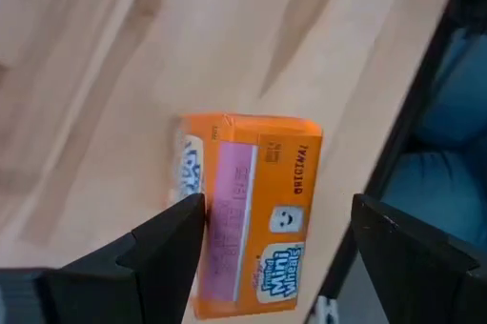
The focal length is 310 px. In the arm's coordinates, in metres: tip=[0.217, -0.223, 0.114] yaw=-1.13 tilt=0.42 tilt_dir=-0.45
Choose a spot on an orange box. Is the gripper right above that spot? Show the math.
Orange box: pixel (247, 156)
Going straight down, the gripper lands at: (283, 208)
Gap right in the image ≈ -0.015 m
Gap up in the image ≈ 0.019 m
Image right, in the arm's axes = (cos(yaw), sin(yaw)) = (cos(-1.13), sin(-1.13)) = (0.427, -0.904)
Image up, in the arm's axes = (-sin(yaw), cos(yaw)) = (0.904, 0.427)
Move = gap right * image right + gap up * image up = -0.015 * (0.427, -0.904) + 0.019 * (0.904, 0.427) = (0.011, 0.022) m
Goal = tip + move = (0.217, -0.223) + (0.011, 0.022) = (0.228, -0.201) m
Length of the move = sqrt(0.011^2 + 0.022^2) = 0.025 m
Lined up (within 0.02 m)? 0.025 >= 0.02, so no
